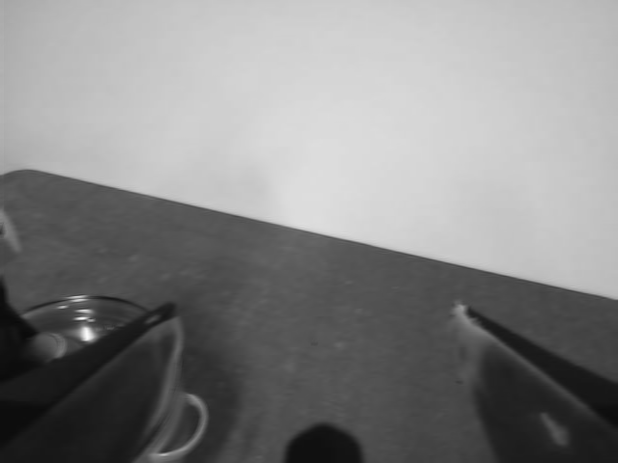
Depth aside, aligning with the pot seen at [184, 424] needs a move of 13.6 cm left and 28.0 cm down.
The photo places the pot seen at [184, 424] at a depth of 45.3 cm.
